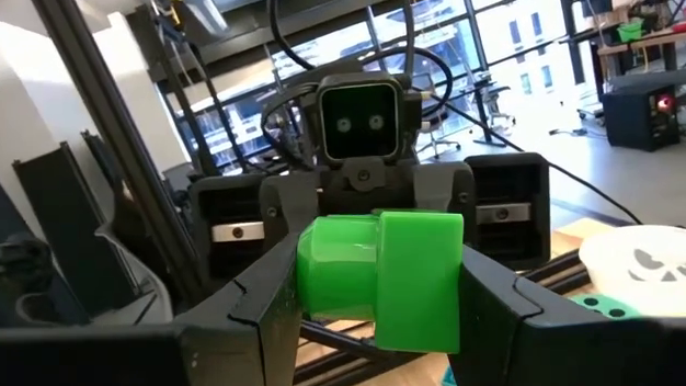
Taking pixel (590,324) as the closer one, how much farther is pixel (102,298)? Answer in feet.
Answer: by 10.2 ft
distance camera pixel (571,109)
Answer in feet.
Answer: About 13.9 ft.
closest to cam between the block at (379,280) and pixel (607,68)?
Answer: I'd say the block at (379,280).
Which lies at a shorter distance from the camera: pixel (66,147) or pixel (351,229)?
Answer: It looks like pixel (351,229) is nearer.
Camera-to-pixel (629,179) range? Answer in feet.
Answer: 9.0 ft.
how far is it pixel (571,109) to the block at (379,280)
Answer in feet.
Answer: About 16.6 ft apart.
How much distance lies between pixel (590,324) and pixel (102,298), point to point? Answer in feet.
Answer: I'd say 12.8 ft.
